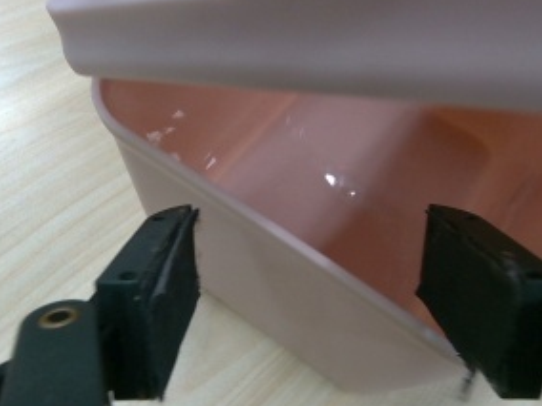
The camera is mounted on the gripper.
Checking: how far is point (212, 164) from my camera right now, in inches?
It's 10.2 in away.

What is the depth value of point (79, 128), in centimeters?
I'd estimate 27.5 cm.

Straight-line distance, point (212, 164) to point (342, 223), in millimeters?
Straight line: 88 mm.

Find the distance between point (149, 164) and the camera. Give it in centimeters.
I'd estimate 13.0 cm.

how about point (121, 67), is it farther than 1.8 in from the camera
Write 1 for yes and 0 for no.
1

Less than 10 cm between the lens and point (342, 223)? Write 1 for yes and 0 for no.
0

